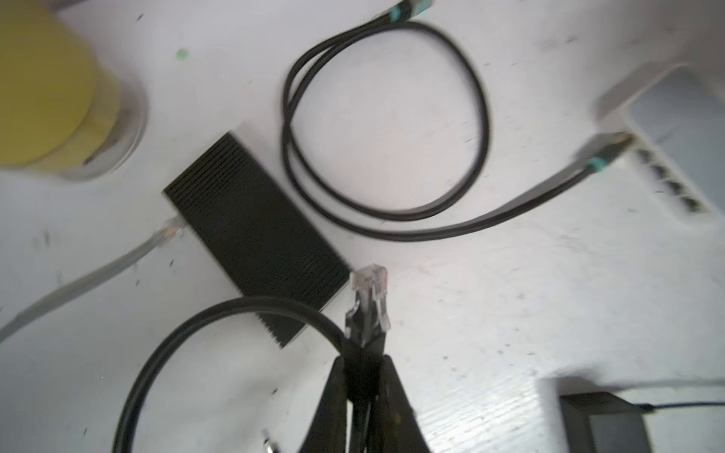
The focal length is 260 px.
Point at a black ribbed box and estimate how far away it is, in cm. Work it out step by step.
Location: (250, 234)
Endpoints: (193, 162), (321, 309)
Size in pixels = √((321 - 193)² + (309 - 162)²) = 195 px
Physical size ≈ 14.0 cm
Distance = focal length · physical size / size in pixels = 260 · 14.0 / 195 = 18.7 cm
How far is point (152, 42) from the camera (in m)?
0.247
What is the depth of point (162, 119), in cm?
23.1
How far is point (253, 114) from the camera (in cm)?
22.7
